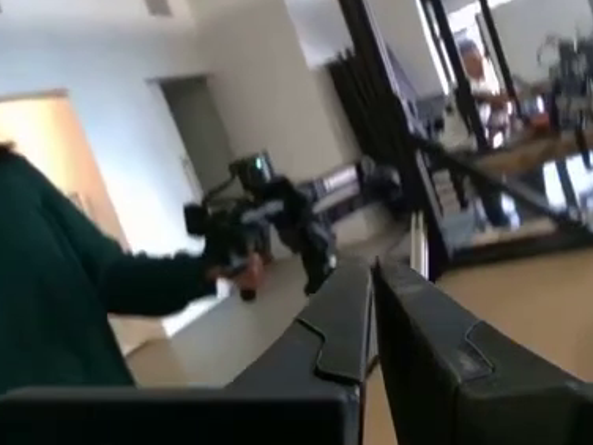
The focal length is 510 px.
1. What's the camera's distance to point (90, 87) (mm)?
Around 4237 mm.
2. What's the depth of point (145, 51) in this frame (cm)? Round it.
Around 463 cm.
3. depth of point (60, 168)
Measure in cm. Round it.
Around 395 cm.
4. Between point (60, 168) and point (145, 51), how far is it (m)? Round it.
Around 1.38 m.
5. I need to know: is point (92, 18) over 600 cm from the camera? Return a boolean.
False
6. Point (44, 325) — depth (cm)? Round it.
Around 76 cm.
